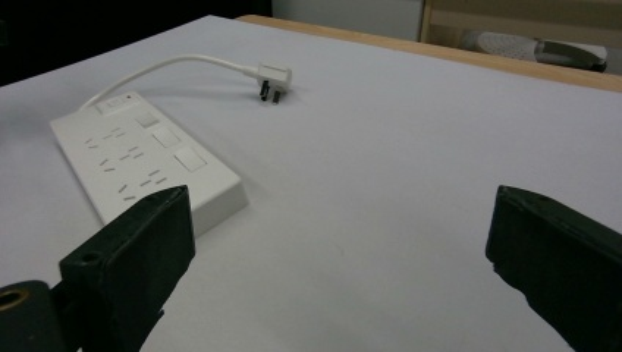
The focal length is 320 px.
Prompt: Q: distance between the point at column 398, row 188 and the point at column 277, row 33? [centimetres] Just the number.
Response: 39.2

Prompt: how far is the point at column 333, row 231 from the point at column 187, row 68 in real life
[centimetres] Just the number.
Response: 34.9

Prompt: Is it the point at column 277, row 33 or the point at column 187, row 68 that's closer to the camera?
Response: point at column 187, row 68

